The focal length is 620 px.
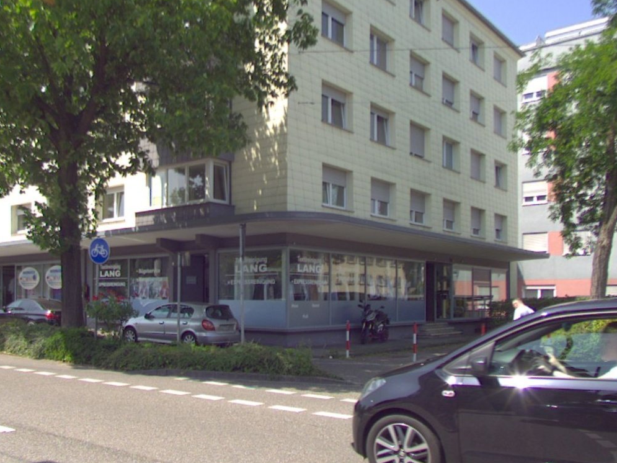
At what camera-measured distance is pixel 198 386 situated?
1114 cm

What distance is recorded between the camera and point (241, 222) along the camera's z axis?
18.2 meters

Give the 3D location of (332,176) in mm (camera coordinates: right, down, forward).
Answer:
(761, -1863, 22493)

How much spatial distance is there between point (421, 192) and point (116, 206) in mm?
12950

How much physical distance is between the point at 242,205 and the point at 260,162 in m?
1.51

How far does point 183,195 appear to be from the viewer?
76.1 ft

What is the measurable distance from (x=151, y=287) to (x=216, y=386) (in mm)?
12598

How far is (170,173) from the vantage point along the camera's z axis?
2156 cm

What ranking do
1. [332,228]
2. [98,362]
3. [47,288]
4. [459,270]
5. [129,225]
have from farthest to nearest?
[459,270]
[47,288]
[129,225]
[332,228]
[98,362]

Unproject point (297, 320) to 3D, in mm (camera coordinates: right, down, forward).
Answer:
(-358, 2742, 19678)

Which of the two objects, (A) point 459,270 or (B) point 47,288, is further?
(A) point 459,270

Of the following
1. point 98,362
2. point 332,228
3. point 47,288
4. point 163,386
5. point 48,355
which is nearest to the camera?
point 163,386

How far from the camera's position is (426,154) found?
28842 millimetres

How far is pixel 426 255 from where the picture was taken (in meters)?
28.1

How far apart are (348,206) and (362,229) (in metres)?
3.56

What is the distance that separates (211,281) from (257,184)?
3578mm

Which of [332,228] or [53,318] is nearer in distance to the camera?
[332,228]

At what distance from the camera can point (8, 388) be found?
998 centimetres

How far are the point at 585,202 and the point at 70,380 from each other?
21.4 m

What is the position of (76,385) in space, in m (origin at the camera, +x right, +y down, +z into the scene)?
(-4.23, 2.73, 10.72)

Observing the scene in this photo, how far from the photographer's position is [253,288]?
20130mm

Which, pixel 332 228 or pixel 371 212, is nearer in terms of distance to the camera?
pixel 332 228

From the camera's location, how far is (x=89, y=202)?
1561cm
